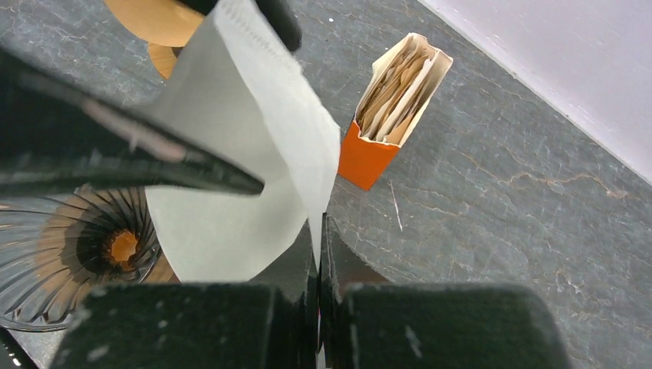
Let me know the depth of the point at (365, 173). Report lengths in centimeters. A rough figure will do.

It's roughly 39cm from the lens.

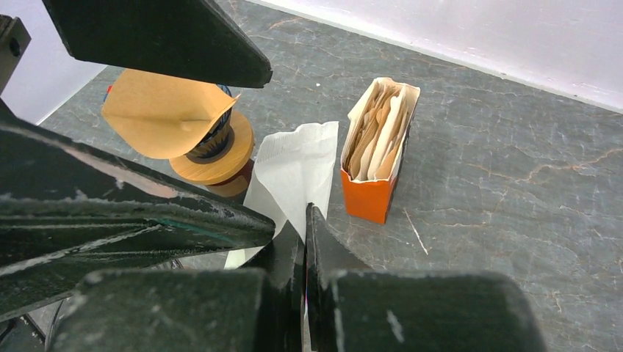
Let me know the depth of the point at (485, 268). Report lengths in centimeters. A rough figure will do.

It's roughly 39cm from the lens.

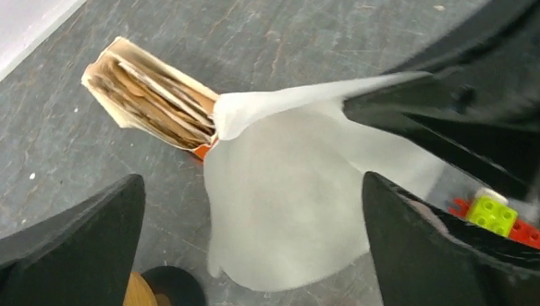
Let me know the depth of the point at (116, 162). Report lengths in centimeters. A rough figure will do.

It's roughly 48cm from the lens.

